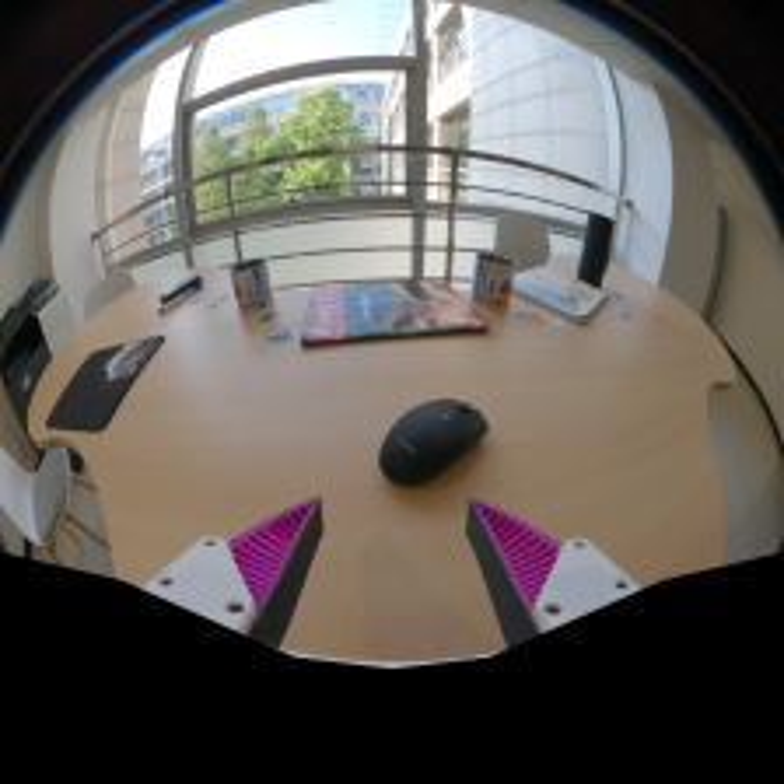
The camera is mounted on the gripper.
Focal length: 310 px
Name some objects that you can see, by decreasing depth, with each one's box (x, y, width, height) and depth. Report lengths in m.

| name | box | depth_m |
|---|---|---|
| white chair | [494, 214, 56, 56] | 1.283 |
| black cylindrical speaker | [578, 214, 34, 73] | 0.637 |
| white booklet | [511, 266, 95, 56] | 0.576 |
| colorful magazine | [301, 280, 189, 63] | 0.476 |
| black computer mouse | [378, 399, 112, 87] | 0.246 |

